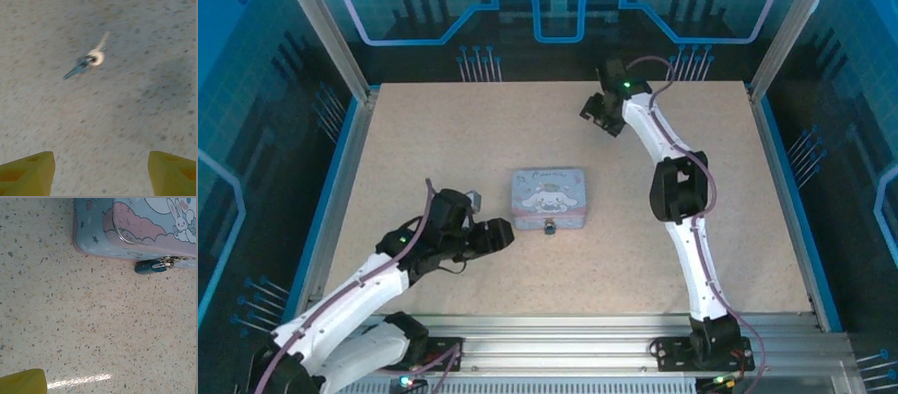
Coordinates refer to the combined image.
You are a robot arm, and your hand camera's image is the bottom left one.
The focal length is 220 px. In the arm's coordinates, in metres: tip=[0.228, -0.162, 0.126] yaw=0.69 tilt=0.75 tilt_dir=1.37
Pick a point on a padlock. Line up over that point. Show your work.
Padlock: at (153, 266)
Where the gripper would land: (43, 337)
Offset right in the image ≈ 0.101 m
Offset up in the image ≈ 0.066 m
Image right, in the arm's axes = (cos(yaw), sin(yaw)) = (cos(0.69), sin(0.69)) = (0.771, 0.637)
Image up, in the arm's axes = (-sin(yaw), cos(yaw)) = (-0.637, 0.771)
Move = offset right × image right + offset up × image up = 0.101 × (0.771, 0.637) + 0.066 × (-0.637, 0.771) = (0.036, 0.115) m
New position = tip + move = (0.228, -0.162) + (0.036, 0.115) = (0.264, -0.047) m
Distance to move = √(0.036² + 0.115²) = 0.121 m
Already lined up (within 0.02 m)? 0.121 ≥ 0.02, so no
